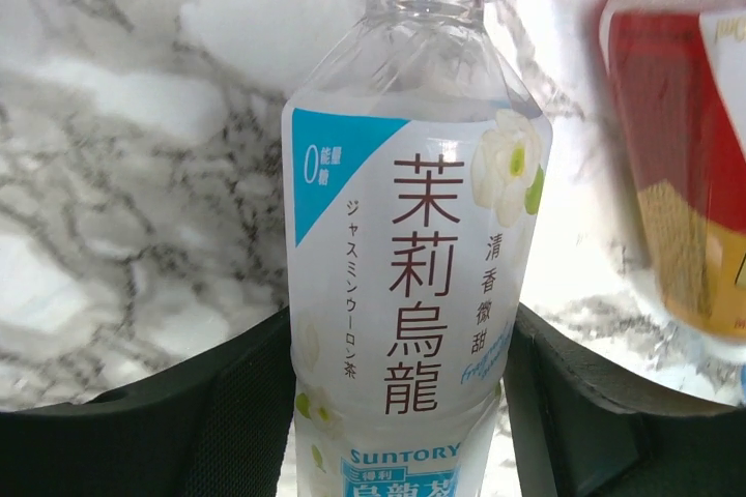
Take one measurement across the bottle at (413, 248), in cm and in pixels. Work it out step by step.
Physical size ≈ 5.4 cm
Opposite edges: (287, 248), (528, 248)
Size in pixels = 528 - 287 = 241 px
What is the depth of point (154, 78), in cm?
11.4
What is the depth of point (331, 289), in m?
0.094
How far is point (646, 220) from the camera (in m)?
0.182
